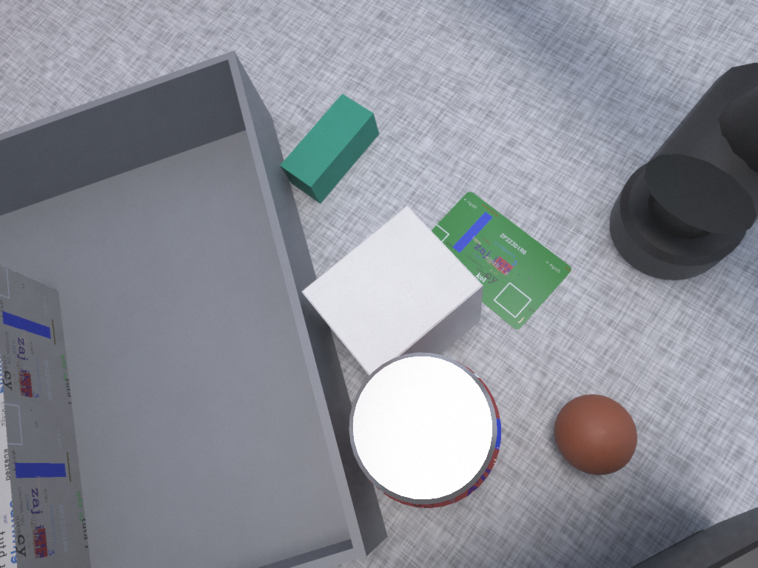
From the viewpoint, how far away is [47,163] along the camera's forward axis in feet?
1.32

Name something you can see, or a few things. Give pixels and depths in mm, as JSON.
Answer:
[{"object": "jar", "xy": [425, 430], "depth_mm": 234}, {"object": "card", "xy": [501, 259], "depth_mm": 376}]

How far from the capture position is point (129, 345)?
39.5 centimetres

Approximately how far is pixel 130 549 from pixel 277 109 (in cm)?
31.3

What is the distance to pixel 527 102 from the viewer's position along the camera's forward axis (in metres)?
0.41

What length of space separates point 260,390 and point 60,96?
0.989ft

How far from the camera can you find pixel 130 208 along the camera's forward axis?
42.6 cm

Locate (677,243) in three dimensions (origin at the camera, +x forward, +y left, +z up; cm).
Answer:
(32.9, -16.9, 2.3)

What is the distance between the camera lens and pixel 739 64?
393 millimetres

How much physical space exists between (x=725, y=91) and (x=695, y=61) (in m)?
0.16

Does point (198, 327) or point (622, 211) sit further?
point (198, 327)

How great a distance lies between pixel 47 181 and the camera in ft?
1.38

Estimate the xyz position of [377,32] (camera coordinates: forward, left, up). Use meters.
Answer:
(0.443, 0.001, 0.191)

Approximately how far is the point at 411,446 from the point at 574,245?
0.20 m

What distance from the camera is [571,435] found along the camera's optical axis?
0.30m

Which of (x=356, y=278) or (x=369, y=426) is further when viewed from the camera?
(x=356, y=278)

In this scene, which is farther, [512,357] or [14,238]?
[14,238]

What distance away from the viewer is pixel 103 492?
0.37 metres
